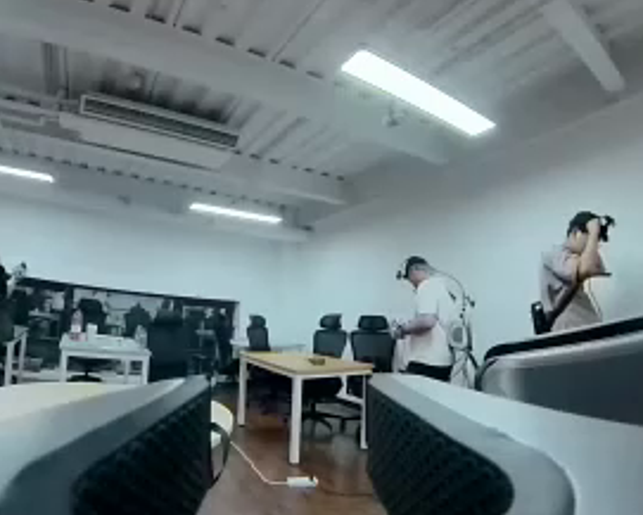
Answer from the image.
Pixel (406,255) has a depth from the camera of 4.01 meters.
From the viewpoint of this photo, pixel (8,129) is 2.60 meters away.
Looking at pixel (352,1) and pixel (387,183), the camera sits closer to pixel (352,1).
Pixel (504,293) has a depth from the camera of 3.04 meters.
